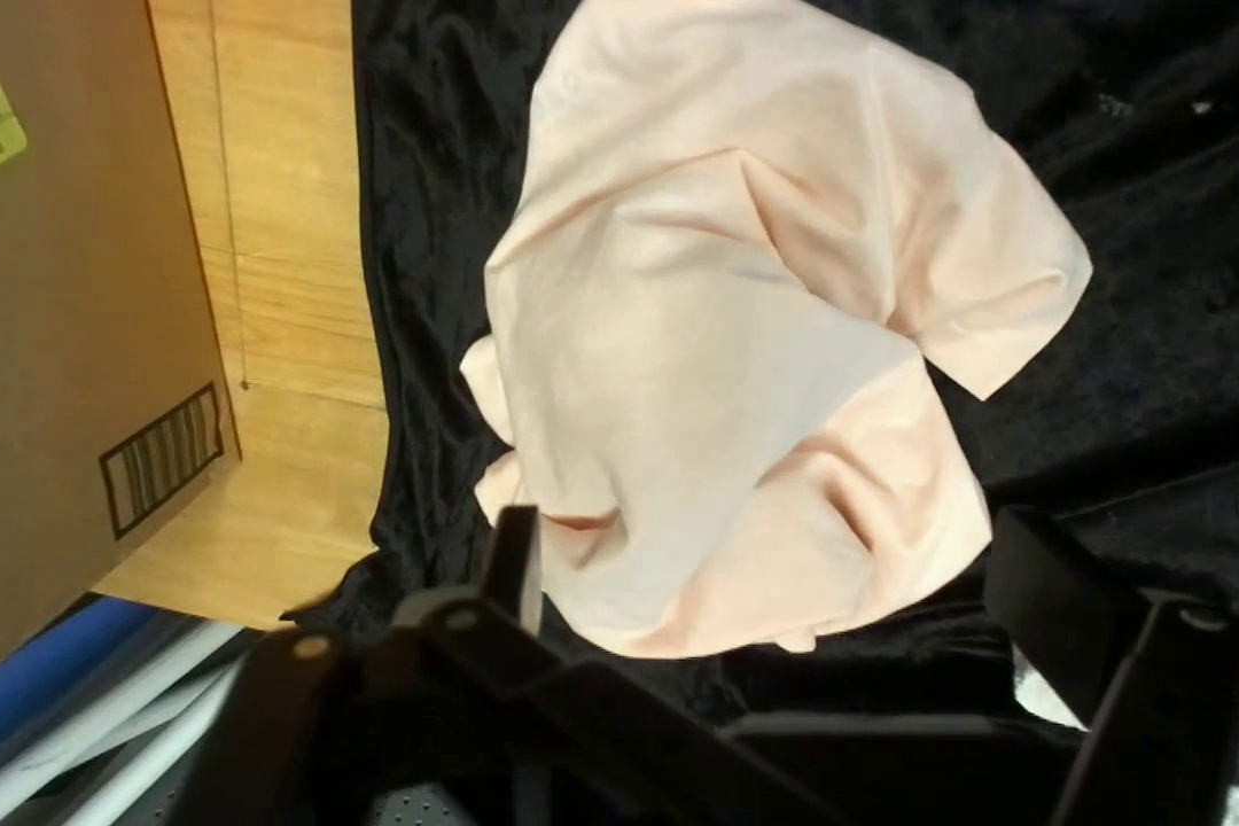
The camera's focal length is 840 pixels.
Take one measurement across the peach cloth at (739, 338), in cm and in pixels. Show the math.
Real span ≈ 17.4 cm
Edges: (498, 245), (947, 419)
Span in pixels = √((947 - 498)² + (419 - 245)²) = 482 px
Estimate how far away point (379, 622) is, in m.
0.415
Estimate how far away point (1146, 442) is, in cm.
33.7
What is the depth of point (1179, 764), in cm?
8.2
